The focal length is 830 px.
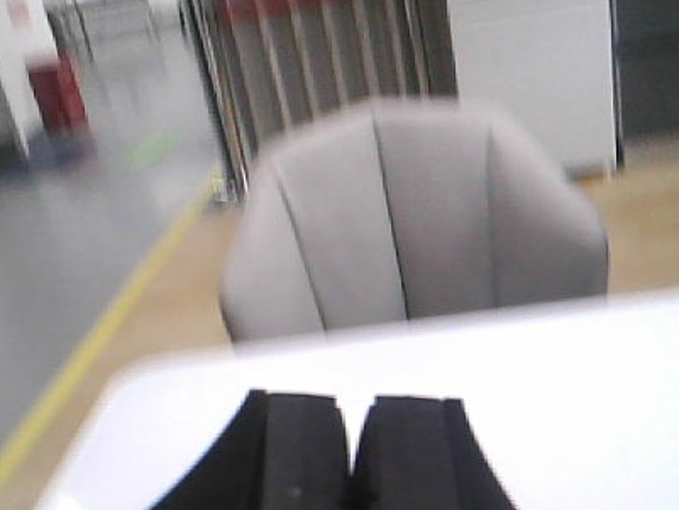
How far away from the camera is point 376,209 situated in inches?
44.85

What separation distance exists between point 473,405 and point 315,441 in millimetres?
640

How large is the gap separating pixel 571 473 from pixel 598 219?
482 mm

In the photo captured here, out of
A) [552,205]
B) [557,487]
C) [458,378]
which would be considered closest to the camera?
[557,487]

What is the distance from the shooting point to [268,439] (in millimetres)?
102

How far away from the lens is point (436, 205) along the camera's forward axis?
1.120 meters

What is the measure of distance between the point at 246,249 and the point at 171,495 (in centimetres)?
96.7

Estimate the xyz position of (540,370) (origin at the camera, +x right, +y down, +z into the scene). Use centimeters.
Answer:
(18.4, 10.5, 75.4)

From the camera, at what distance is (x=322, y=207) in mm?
1112

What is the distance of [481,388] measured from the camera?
2.436 ft

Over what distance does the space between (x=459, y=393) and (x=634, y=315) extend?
20.3 centimetres

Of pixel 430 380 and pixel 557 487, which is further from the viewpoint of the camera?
pixel 430 380

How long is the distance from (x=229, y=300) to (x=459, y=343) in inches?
12.74

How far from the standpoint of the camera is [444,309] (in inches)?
45.04

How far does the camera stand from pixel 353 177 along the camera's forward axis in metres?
1.126

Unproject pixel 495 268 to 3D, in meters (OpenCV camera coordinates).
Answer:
(0.208, 0.018, 1.104)

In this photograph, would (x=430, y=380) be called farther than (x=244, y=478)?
Yes

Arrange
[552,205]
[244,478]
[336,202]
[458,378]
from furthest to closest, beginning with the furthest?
1. [336,202]
2. [552,205]
3. [458,378]
4. [244,478]

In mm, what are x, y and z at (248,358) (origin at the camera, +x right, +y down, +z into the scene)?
(-96, 109, 873)

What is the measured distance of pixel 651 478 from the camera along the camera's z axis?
598 millimetres

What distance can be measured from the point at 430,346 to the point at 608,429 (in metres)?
0.216

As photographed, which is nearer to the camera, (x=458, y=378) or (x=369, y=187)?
(x=458, y=378)

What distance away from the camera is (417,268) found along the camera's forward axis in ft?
3.759
